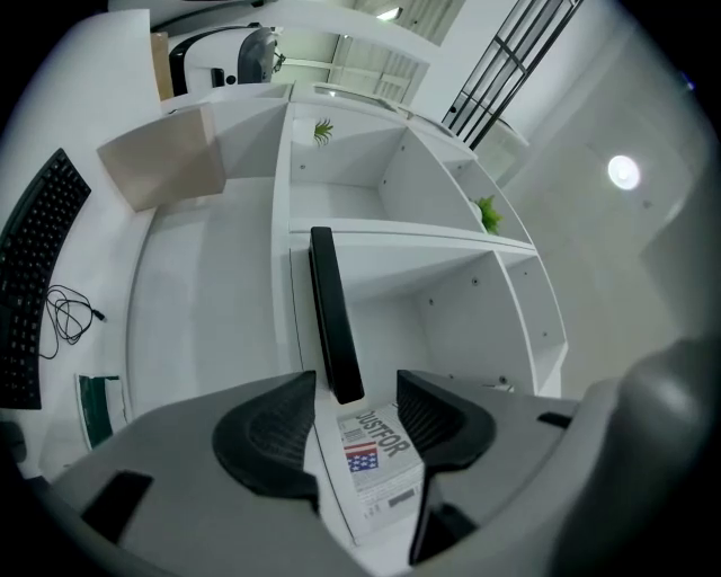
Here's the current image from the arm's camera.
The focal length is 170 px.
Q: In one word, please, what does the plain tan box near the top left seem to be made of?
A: Cardboard
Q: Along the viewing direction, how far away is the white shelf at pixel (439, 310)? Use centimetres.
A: ~36.6 centimetres
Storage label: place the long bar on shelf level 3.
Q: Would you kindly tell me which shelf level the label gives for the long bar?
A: The label gives shelf level 3 for the long bar.
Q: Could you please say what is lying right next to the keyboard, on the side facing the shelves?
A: A thin coiled cable is lying next to the keyboard.
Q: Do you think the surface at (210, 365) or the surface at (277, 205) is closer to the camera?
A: the surface at (277, 205)
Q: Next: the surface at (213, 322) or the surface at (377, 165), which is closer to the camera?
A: the surface at (213, 322)
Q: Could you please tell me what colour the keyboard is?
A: The keyboard is black.
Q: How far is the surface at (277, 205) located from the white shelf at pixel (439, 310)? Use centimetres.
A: ~36.7 centimetres
